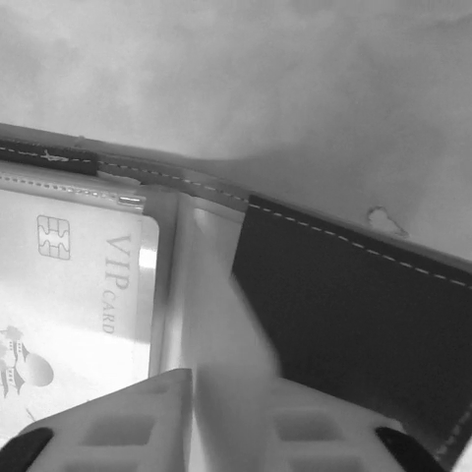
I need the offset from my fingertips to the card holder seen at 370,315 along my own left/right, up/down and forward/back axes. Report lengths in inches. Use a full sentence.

Using the gripper's own axes, the move from the fingertips to the card holder seen at 370,315 is 1.2 in right, 1.0 in up and 0.2 in back.

